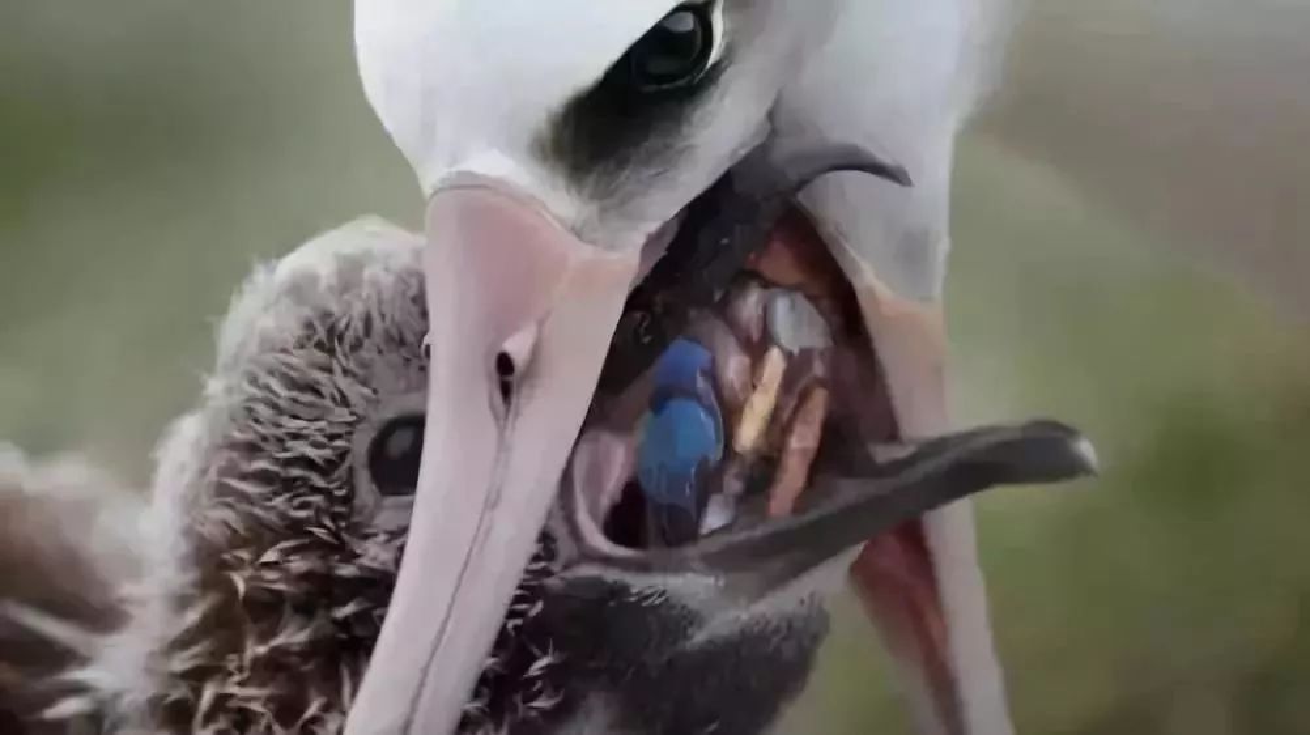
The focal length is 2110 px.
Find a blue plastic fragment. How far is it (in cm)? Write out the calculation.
Location: (679, 444)
Edge pixels: (671, 546), (689, 340)
Size in pixels = √((689 − 671)² + (546 − 340)²) = 207 px
Physical size ≈ 3.2 cm
Depth = focal length × physical size / size in pixels = 2110 × 3.2 / 207 = 32.6 cm
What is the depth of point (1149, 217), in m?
0.336
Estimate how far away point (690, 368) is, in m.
0.330
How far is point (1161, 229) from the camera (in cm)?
33.6
